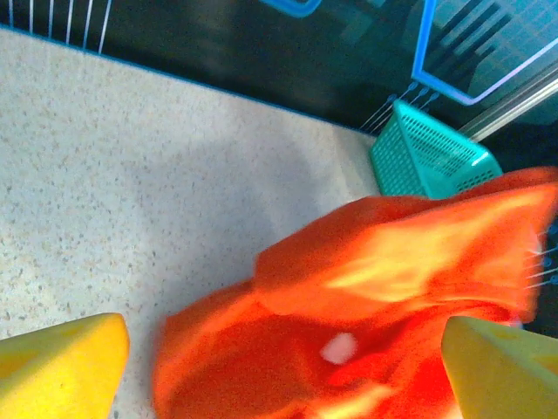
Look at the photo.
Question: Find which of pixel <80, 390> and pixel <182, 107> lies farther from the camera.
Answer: Pixel <182, 107>

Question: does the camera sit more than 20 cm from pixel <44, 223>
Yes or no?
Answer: Yes

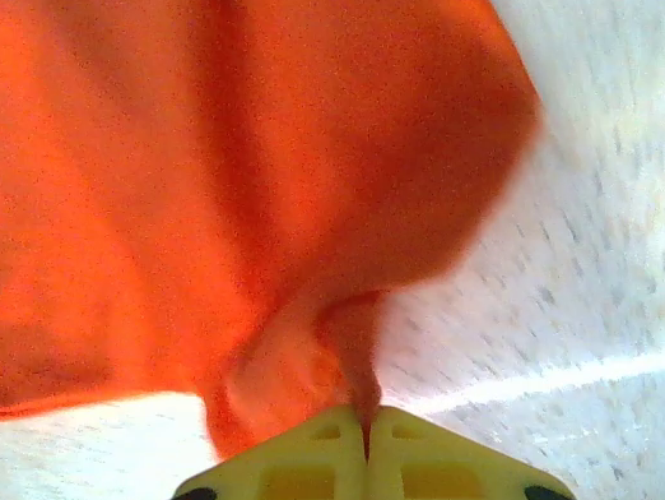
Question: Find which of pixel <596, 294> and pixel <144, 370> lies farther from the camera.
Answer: Pixel <144, 370>

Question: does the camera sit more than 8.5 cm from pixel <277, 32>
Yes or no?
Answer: Yes

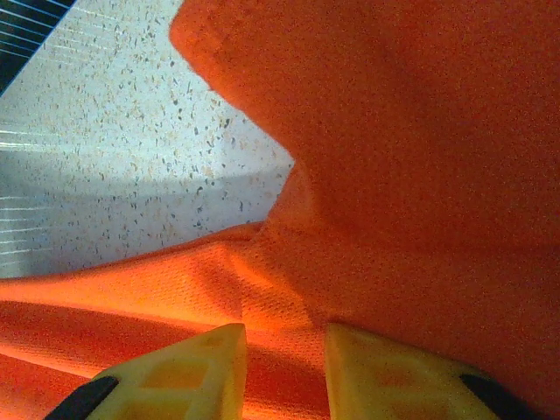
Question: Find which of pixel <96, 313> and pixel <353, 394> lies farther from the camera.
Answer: Pixel <96, 313>

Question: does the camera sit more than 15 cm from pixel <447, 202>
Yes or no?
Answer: No

